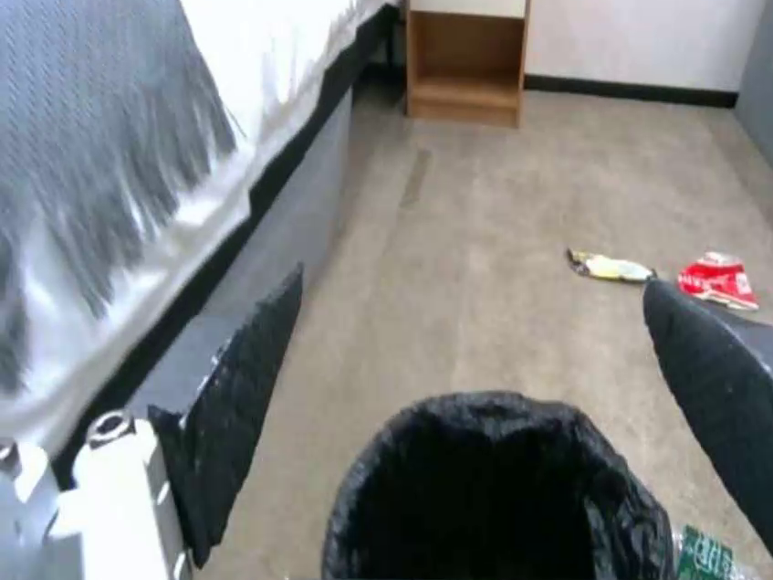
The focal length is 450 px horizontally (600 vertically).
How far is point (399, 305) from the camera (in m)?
0.954
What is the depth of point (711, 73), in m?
1.683
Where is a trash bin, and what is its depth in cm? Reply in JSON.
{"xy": [494, 486], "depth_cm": 45.4}
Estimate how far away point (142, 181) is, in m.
0.430
